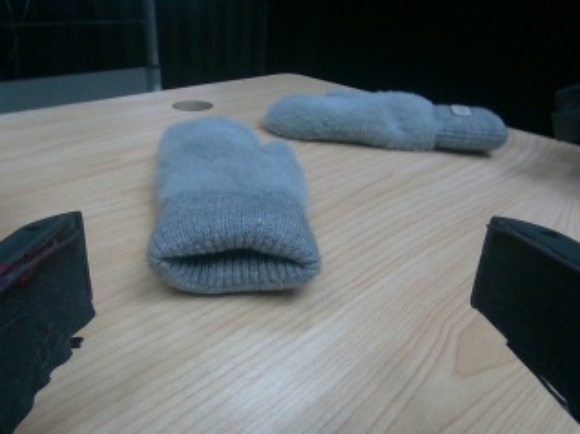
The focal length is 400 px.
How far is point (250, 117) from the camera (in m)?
0.449
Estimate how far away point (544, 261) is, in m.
0.072
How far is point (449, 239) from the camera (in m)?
0.244
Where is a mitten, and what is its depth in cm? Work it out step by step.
Pixel: (385, 119)
Endpoints: (267, 111), (506, 128)
Size in the image = √((506 - 267)² + (128 - 111)²) = 240 px
Actual size ≈ 21.8 cm
Distance from the camera = focal length · actual size / size in the image = 400 · 21.8 / 240 = 36.3 cm
